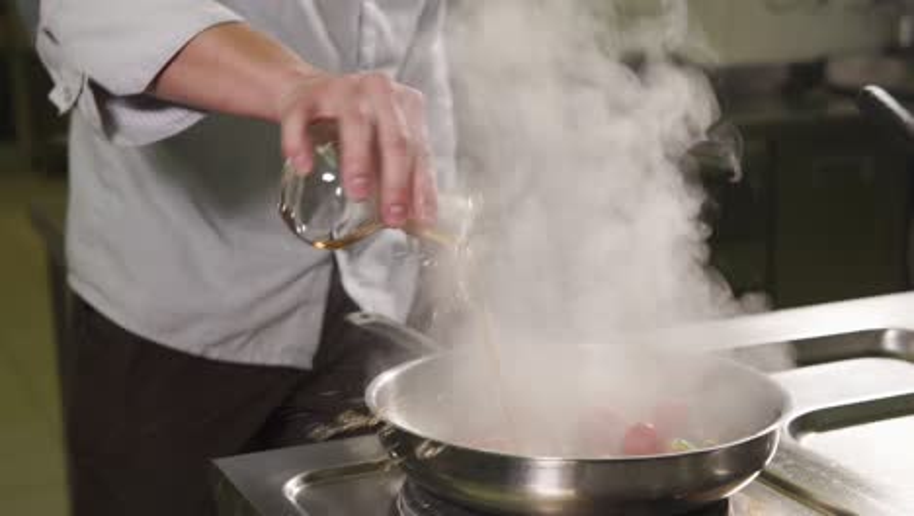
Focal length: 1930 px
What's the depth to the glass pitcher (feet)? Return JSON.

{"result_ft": 4.3}

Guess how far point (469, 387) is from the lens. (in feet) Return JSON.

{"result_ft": 4.6}

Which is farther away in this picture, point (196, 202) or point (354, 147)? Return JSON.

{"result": "point (196, 202)"}

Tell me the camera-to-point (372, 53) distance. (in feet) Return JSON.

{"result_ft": 6.0}

